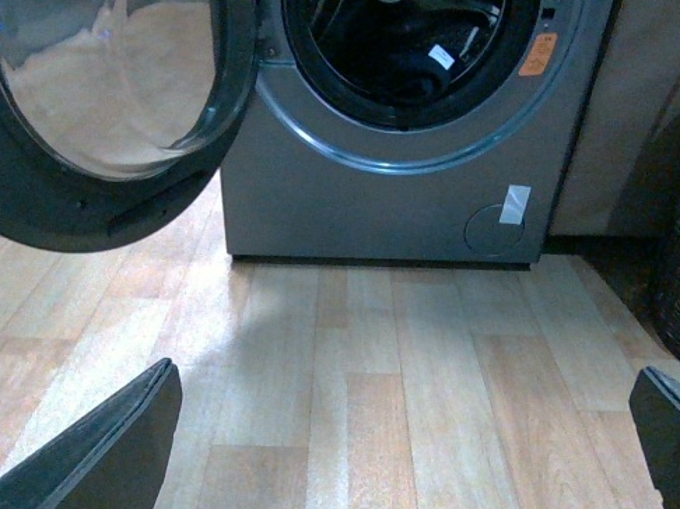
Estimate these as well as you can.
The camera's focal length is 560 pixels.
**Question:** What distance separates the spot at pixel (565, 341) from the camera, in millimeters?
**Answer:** 967 mm

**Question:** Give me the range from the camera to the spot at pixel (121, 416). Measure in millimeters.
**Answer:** 83 mm

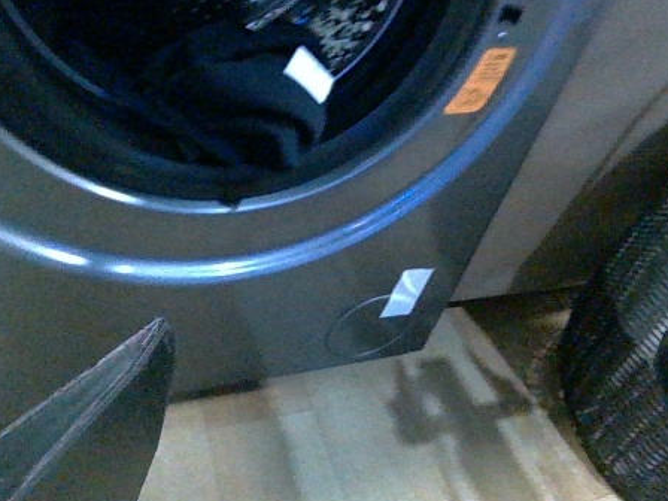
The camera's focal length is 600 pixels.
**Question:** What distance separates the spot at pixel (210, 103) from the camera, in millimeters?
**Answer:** 452 mm

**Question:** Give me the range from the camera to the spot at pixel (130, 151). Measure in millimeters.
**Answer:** 443 mm

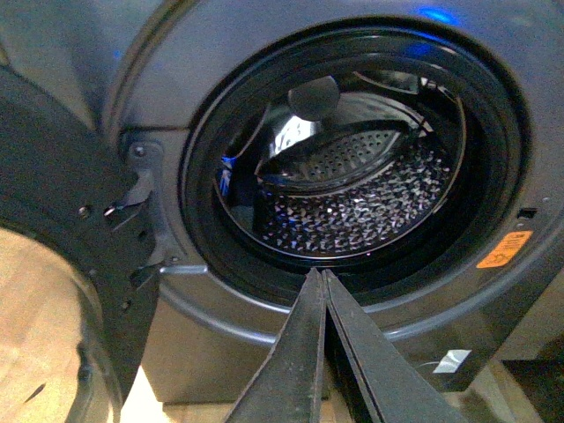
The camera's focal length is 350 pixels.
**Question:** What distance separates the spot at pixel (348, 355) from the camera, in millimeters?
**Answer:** 69 mm

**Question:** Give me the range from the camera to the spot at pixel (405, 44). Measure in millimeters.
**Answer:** 285 mm

